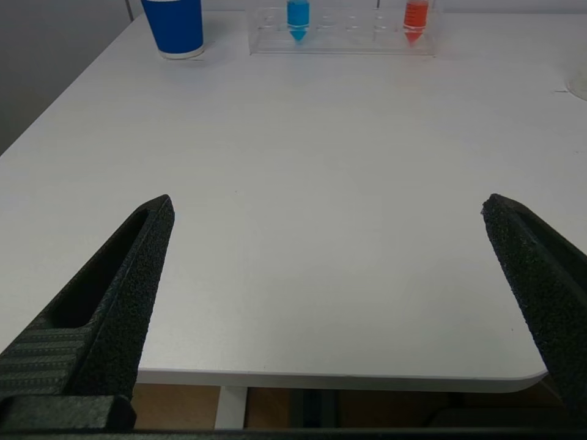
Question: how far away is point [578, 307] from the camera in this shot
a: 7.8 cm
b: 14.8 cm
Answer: a

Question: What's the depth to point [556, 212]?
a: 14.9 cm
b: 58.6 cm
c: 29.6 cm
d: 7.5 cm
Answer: c

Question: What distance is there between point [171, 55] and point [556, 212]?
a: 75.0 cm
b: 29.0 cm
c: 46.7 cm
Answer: c

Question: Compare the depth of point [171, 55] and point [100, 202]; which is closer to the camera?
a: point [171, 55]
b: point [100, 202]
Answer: b

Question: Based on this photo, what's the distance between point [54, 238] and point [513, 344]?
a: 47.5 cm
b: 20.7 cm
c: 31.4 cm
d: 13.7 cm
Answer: c

